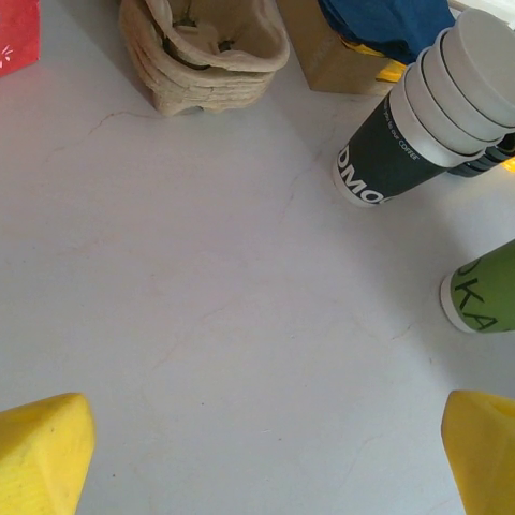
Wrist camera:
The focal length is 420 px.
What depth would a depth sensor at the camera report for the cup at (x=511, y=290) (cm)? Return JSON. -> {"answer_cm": 32.7}
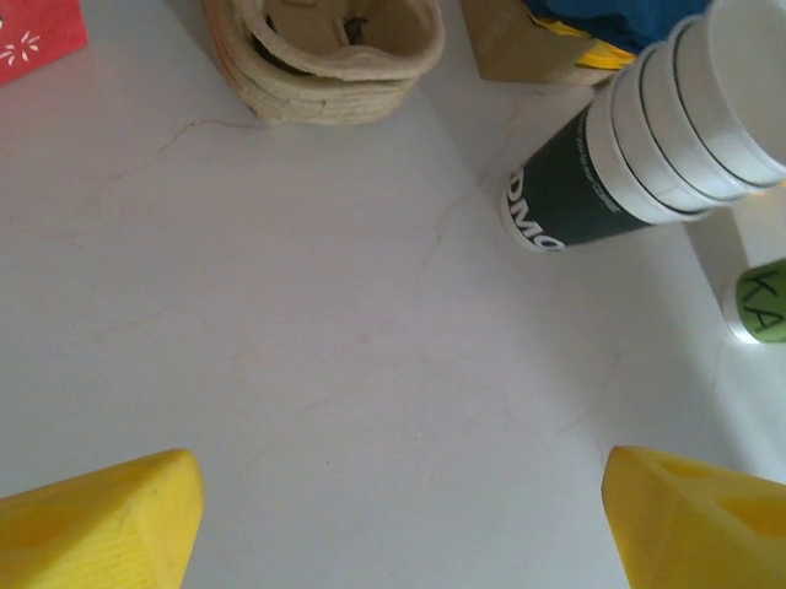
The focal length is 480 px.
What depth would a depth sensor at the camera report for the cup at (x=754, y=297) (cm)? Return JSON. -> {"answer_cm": 38.6}
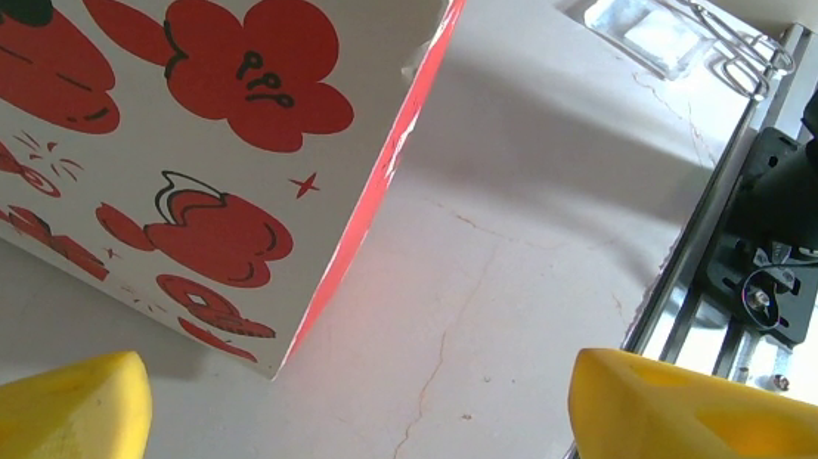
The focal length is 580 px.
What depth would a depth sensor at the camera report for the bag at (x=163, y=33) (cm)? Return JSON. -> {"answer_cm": 12.5}
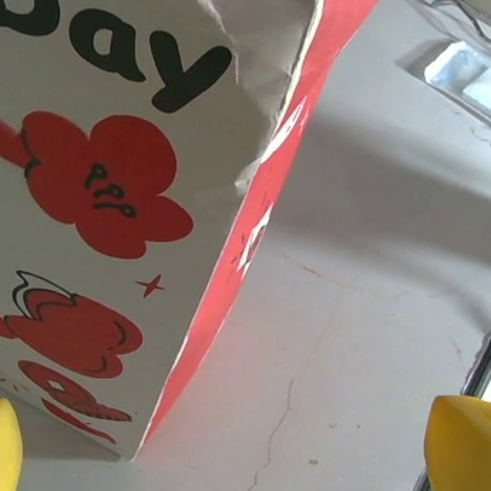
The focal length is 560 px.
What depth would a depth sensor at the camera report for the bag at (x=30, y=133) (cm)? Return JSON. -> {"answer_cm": 12.3}
